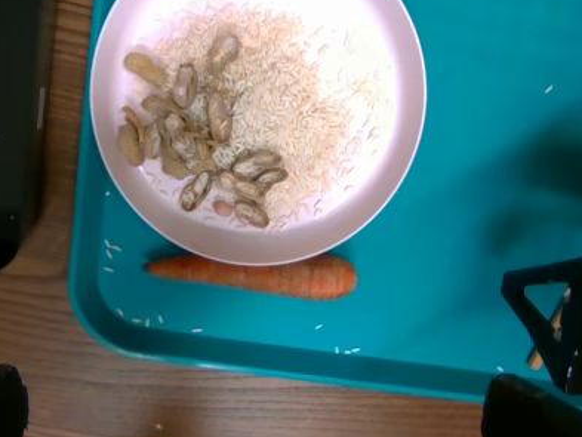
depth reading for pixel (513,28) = 29.4 cm
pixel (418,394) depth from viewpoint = 33.2 cm
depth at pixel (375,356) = 33.4 cm
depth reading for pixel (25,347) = 30.4 cm
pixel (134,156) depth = 27.3 cm
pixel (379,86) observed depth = 28.6 cm
